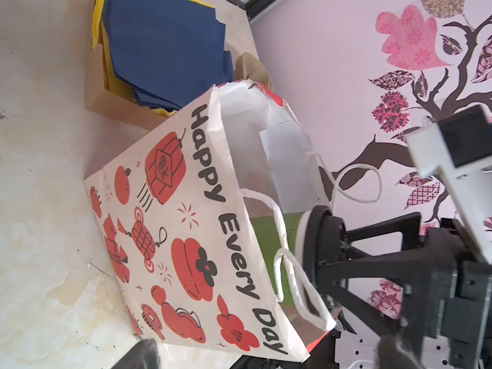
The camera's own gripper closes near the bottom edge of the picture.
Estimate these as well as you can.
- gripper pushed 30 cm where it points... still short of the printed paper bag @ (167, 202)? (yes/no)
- No.
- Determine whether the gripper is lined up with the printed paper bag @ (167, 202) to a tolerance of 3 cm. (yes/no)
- No.
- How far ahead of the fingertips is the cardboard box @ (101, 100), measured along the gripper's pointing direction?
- About 31.6 cm.
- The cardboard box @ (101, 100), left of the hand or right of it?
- Left.
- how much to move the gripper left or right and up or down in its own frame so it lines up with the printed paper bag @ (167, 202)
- Left: 7.9 cm, then down: 2.1 cm.
